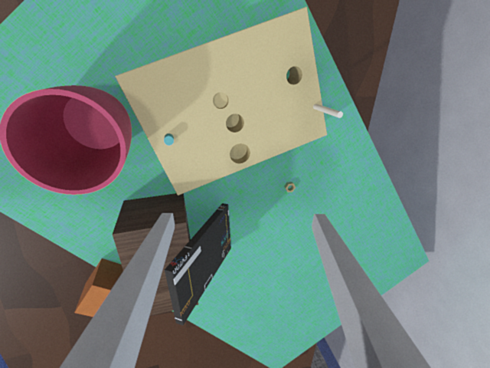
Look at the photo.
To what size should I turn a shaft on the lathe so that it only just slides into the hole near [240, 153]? ~0.024 metres
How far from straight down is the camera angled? ~29°
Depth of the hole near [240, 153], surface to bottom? ~0.015 metres
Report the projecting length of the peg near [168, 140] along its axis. ~0.011 metres
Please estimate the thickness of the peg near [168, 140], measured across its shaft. ~0.010 metres
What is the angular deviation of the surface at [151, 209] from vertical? ~0°
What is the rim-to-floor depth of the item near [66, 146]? ~0.086 metres
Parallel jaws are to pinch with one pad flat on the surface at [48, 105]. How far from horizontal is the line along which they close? ~6°
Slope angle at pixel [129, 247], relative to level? ~0°
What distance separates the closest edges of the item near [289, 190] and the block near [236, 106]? ~0.061 metres
